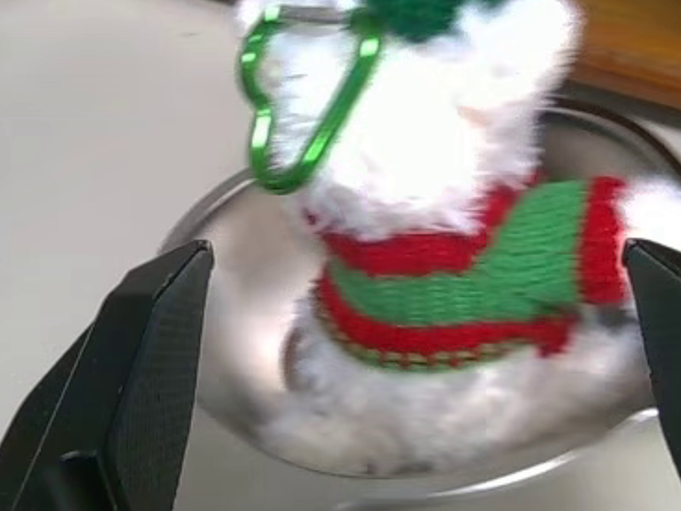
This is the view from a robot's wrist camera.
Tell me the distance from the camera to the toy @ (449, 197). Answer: 0.155 meters
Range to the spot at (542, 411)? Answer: 0.169 meters
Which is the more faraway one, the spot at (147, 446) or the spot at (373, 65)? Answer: The spot at (373, 65)
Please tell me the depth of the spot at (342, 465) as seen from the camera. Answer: 0.189 meters
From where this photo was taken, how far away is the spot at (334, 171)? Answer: 0.152 meters
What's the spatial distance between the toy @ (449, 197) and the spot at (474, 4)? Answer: 0.040 meters
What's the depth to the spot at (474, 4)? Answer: 0.145 meters
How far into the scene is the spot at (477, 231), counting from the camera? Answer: 0.161 meters
